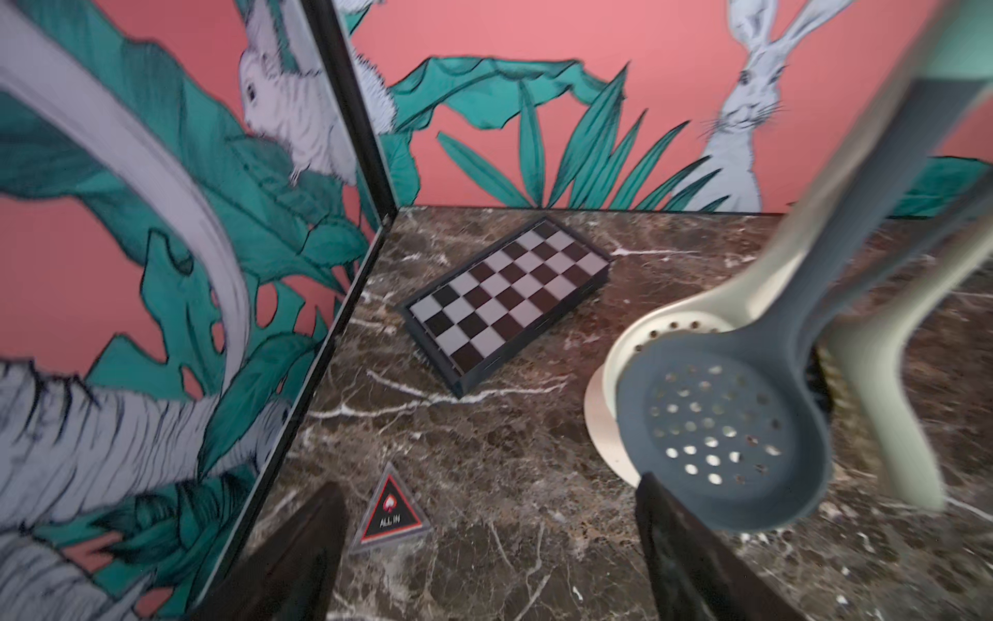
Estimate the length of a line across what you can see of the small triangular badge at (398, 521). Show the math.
True size ≈ 5.7 cm
Endpoints: (368, 507), (425, 534)
Apparent size = √((425 − 368)² + (534 − 507)²) = 63 px
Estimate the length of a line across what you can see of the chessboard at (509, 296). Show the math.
True size ≈ 12.8 cm
Endpoints: (477, 254), (539, 335)
Apparent size = √((539 − 477)² + (335 − 254)²) = 102 px
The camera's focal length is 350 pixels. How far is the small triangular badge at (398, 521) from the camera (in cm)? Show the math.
Distance = focal length × true size ÷ apparent size = 350 × 5.7 ÷ 63 = 31.7 cm
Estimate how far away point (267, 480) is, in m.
0.368
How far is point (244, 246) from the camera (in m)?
0.349
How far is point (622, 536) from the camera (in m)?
0.286
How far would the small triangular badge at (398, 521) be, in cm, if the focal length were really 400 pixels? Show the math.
Distance = focal length × true size ÷ apparent size = 400 × 5.7 ÷ 63 = 36.2 cm
